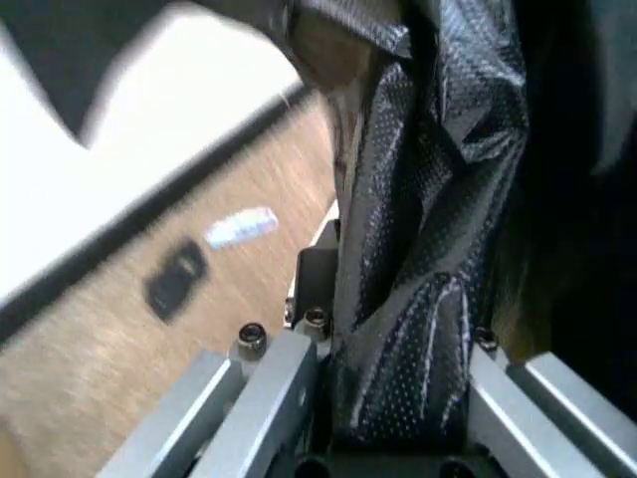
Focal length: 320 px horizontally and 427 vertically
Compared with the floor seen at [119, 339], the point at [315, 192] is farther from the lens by 14cm.
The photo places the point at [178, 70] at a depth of 38cm.
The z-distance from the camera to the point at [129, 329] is 43cm.
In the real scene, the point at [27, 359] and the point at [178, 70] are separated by 33cm, point to point.
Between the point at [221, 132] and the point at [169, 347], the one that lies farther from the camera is the point at [221, 132].
